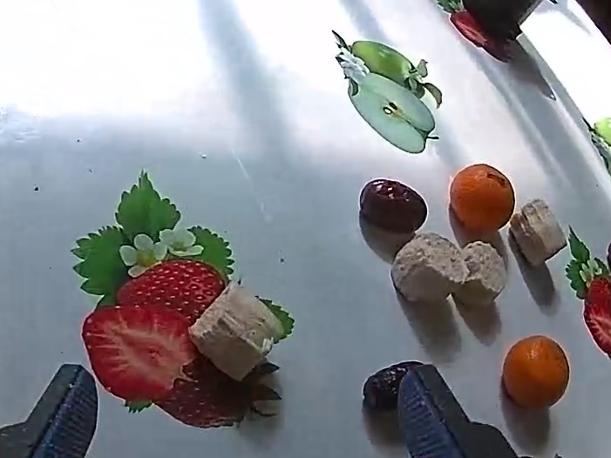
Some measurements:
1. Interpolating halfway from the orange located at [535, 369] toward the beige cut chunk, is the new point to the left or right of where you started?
left
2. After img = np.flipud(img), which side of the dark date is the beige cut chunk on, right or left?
left
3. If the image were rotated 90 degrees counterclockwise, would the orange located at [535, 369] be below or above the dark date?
above
